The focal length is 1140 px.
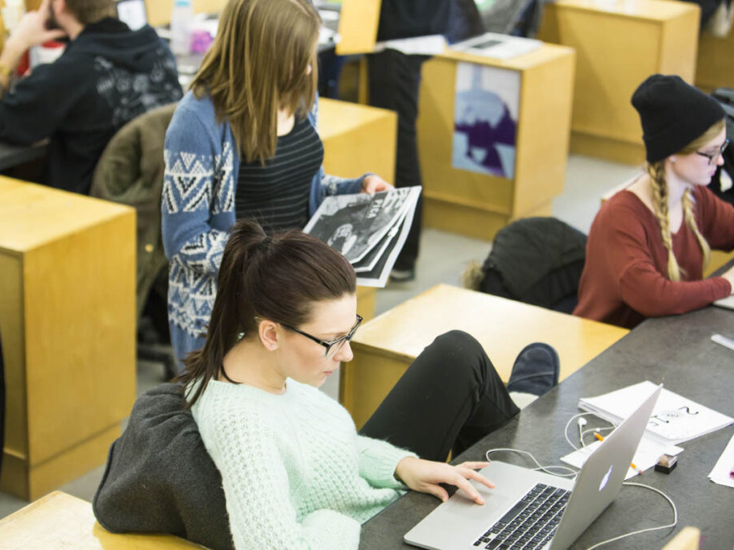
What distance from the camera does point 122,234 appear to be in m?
3.13

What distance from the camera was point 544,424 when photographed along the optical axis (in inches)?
85.9

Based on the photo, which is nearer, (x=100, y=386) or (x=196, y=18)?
(x=100, y=386)

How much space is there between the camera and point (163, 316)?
3.72 m

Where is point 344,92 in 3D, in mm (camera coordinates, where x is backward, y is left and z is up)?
(-5491, 109, 883)

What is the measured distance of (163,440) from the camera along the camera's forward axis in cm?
181

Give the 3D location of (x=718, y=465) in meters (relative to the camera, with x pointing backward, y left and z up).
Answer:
(-2.05, -0.63, -0.34)

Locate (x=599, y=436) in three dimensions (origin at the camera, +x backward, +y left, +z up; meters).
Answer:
(-2.13, -0.43, -0.30)

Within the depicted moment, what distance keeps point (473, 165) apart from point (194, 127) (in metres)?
2.76

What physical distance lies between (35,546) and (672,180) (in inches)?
66.9

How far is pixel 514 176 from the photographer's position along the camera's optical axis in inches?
191

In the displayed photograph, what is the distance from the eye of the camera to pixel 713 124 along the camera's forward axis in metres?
2.67

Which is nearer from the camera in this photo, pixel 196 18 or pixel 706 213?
pixel 706 213

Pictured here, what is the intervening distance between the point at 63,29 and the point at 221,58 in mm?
1401

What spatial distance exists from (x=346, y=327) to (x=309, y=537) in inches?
12.9

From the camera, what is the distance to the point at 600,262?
2.77m

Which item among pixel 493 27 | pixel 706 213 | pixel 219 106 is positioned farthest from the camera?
pixel 493 27

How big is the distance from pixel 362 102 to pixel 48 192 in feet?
6.83

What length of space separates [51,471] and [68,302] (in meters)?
0.48

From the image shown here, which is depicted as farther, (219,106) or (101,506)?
(219,106)

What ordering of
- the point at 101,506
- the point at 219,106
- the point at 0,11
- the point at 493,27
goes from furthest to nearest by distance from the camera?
1. the point at 493,27
2. the point at 0,11
3. the point at 219,106
4. the point at 101,506

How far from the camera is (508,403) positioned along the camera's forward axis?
223 centimetres

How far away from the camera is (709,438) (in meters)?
2.14
